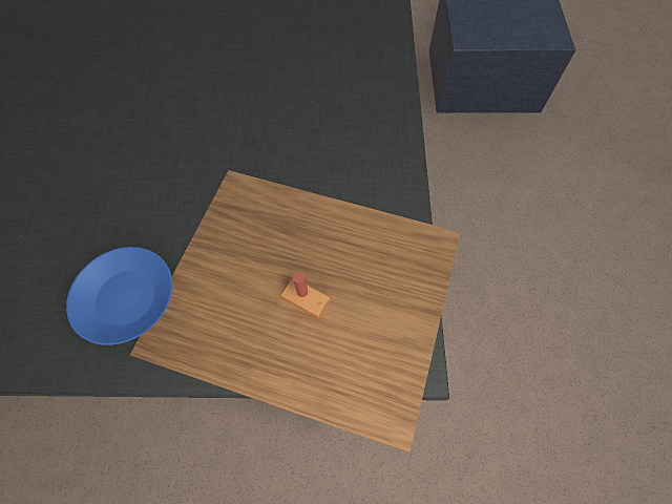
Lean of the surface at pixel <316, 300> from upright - 89 deg
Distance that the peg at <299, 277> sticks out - 2.6 inches
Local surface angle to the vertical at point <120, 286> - 90 deg
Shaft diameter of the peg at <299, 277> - 0.8 inches
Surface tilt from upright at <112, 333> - 61 deg
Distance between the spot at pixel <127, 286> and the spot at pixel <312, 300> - 13.7 inches
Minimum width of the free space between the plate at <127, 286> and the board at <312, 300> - 7.7 inches
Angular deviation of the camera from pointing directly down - 26 deg
